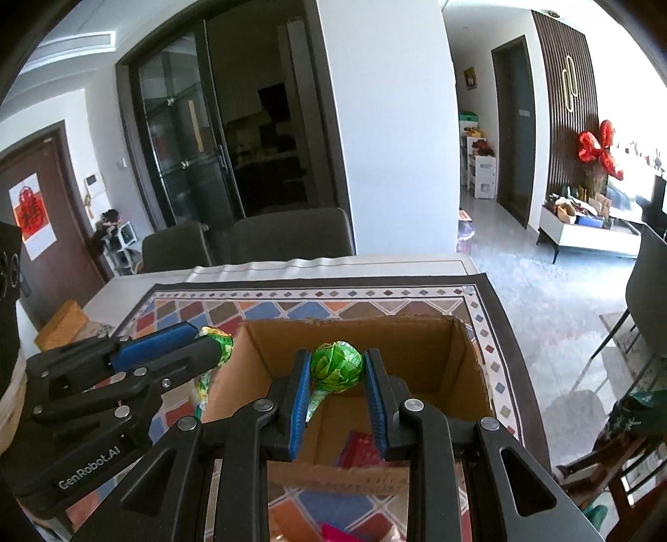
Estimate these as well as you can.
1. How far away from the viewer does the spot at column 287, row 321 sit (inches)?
Approximately 10.4 in
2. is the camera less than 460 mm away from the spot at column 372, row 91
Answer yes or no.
No
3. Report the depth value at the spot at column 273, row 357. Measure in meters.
Approximately 0.302 m
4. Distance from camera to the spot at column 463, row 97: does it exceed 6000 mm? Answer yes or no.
No
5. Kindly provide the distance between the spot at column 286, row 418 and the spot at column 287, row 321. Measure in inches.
Approximately 7.7 in
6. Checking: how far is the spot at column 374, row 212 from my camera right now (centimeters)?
Approximately 133.7 cm
